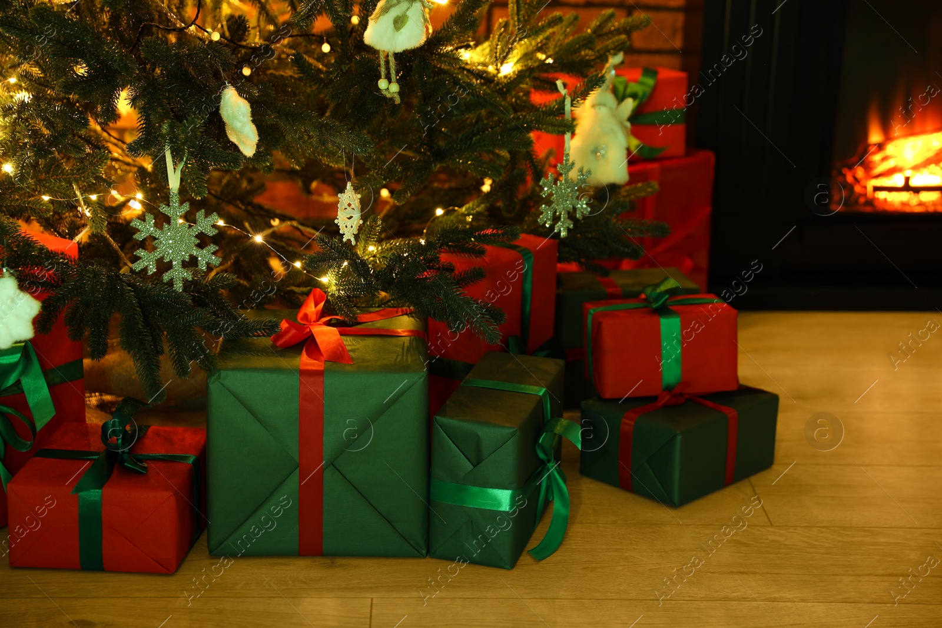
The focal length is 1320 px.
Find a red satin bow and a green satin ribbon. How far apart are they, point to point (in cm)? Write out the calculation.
Red satin bow: at (313, 401), depth: about 141.6 cm
Green satin ribbon: at (539, 479), depth: about 148.6 cm
Offset across the image: about 26.2 cm
Depth offset = 148.6 - 141.6 = 7.0 cm
Distance = sqrt(offset across the image^2 + depth offset^2) = sqrt(26.2^2 + 7.0^2) = 27.1 cm
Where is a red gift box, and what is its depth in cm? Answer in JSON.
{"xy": [125, 505], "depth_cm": 141.1}
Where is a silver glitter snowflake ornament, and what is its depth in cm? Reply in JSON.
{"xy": [563, 186], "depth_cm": 165.3}
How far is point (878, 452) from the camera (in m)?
1.759
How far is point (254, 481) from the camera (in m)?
1.437
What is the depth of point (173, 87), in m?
1.433
